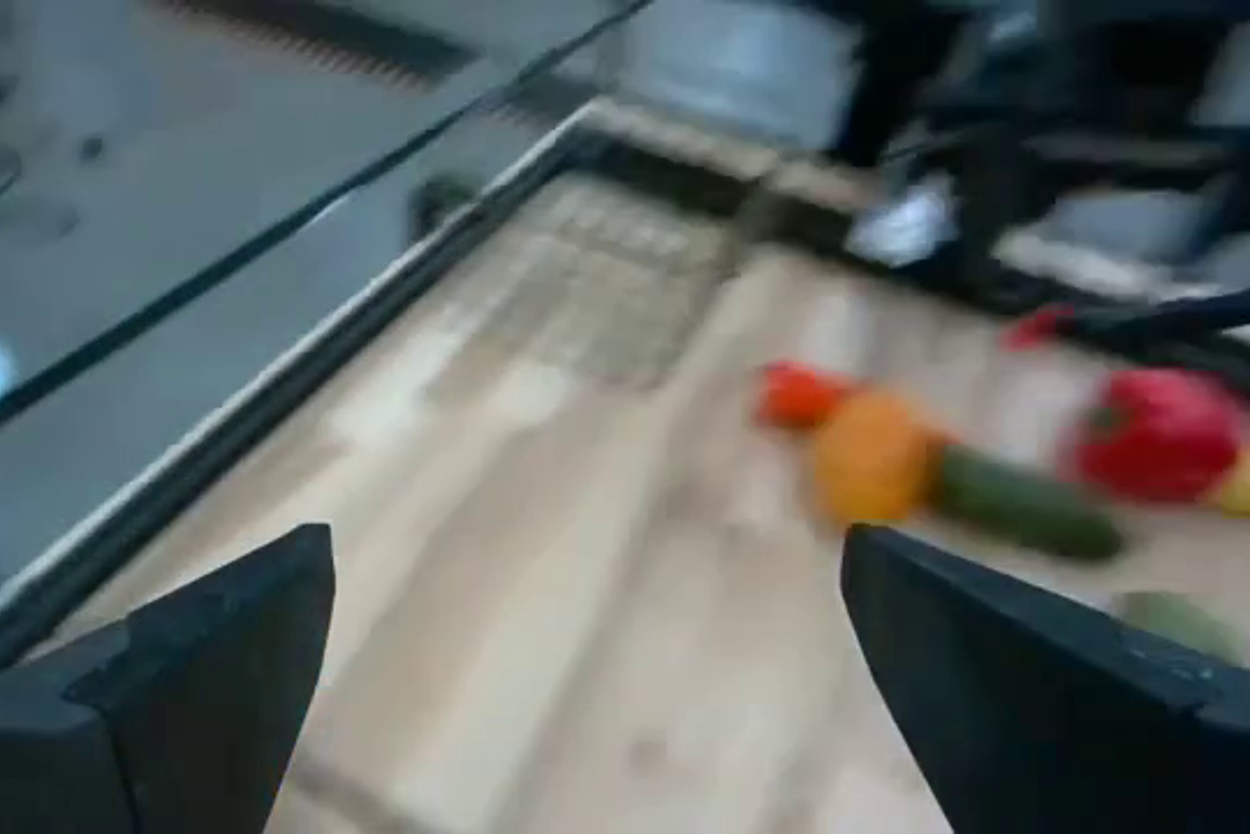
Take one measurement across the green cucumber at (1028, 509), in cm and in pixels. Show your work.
Real span: about 4.4 cm
Edges: (1016, 543), (1040, 476)
Span in the image = sqrt((1040 - 1016)^2 + (543 - 476)^2) = 71 px
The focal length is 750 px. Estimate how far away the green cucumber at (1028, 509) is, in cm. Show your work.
Depth = focal length * real span / span in the image = 750 * 4.4 / 71 = 46.5 cm
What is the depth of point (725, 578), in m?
0.422
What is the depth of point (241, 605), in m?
0.079
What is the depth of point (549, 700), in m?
0.364
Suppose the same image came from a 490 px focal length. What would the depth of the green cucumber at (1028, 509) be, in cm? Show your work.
Depth = focal length * real span / span in the image = 490 * 4.4 / 71 = 30.4 cm
